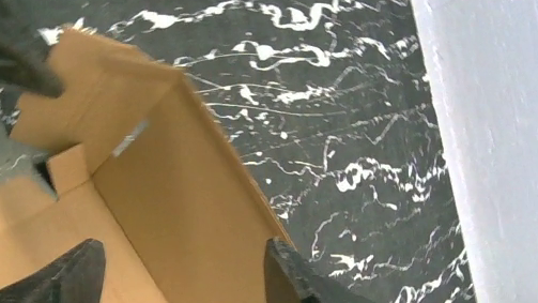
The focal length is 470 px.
(1) Need to know: does aligning with the cardboard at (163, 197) require a leftward move of the jaws? (yes/no)
Solution: Yes
(2) Would the gripper still be short of the cardboard after advancing 0.05 m in the direction it points? (yes/no)
Solution: Yes
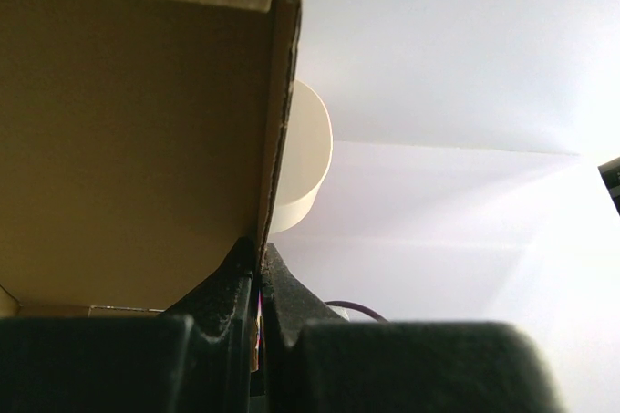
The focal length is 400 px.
(3) Need to know: does aligning with the plain brown thin-cardboard paper box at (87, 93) require a leftward move of the jaws? (yes/no)
Solution: Yes
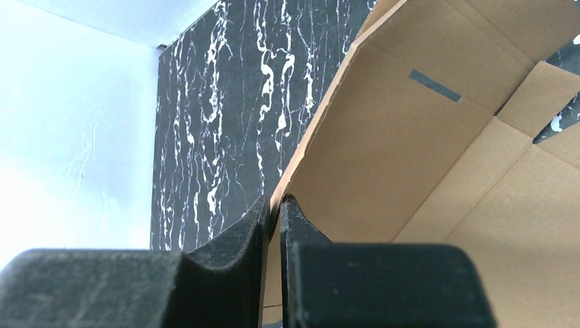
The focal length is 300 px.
(4) Need to know: does aligning with the cardboard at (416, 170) require a leftward move of the jaws? (yes/no)
Solution: No
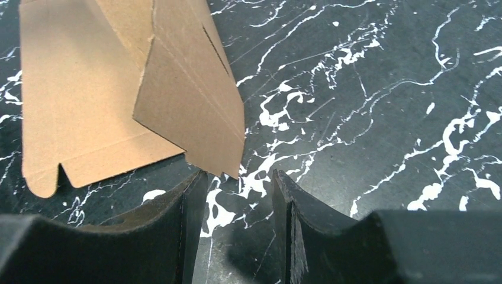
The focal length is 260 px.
(5) Need to know: does aligning with the plain brown thin-cardboard paper box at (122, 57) require a leftward move of the jaws? (yes/no)
Solution: Yes
